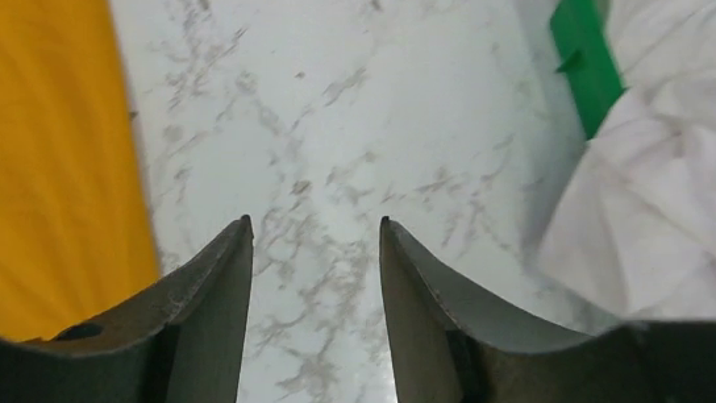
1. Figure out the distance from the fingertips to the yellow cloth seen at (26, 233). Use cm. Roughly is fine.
roughly 25 cm
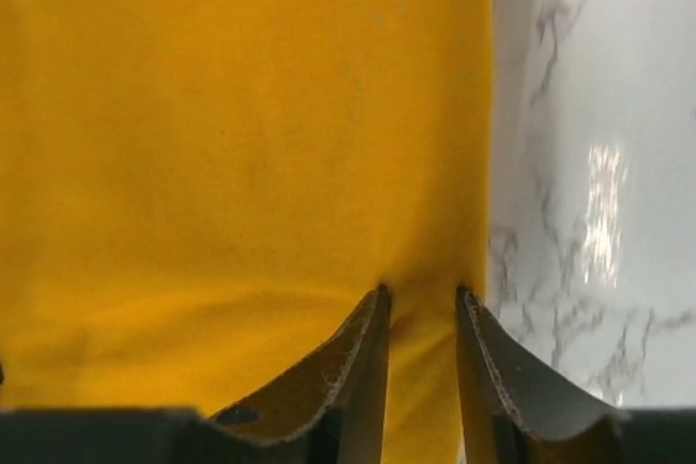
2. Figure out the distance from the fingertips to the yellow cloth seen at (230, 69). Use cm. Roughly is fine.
roughly 8 cm
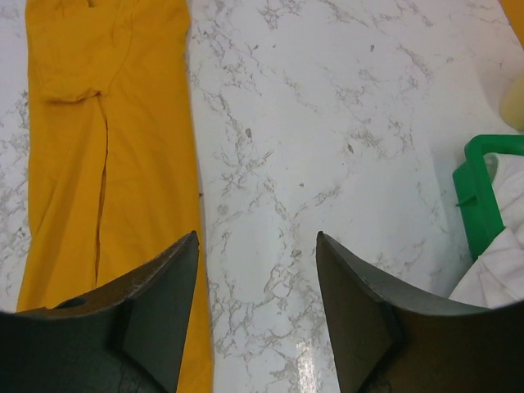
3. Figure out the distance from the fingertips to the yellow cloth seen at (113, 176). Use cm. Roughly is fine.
roughly 28 cm
